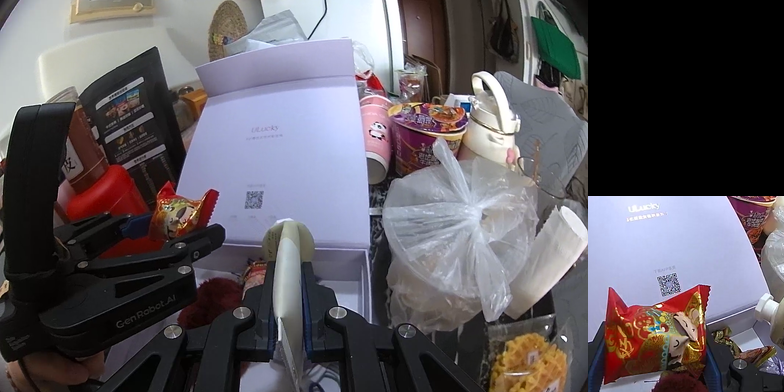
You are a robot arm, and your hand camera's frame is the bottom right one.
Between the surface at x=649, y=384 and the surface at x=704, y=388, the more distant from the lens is the surface at x=649, y=384.
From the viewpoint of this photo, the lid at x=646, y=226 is 185 mm away.
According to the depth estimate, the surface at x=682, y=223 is 197 mm from the camera.
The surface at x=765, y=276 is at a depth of 228 mm.
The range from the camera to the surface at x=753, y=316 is 217 mm.
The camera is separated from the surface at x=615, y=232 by 175 mm.
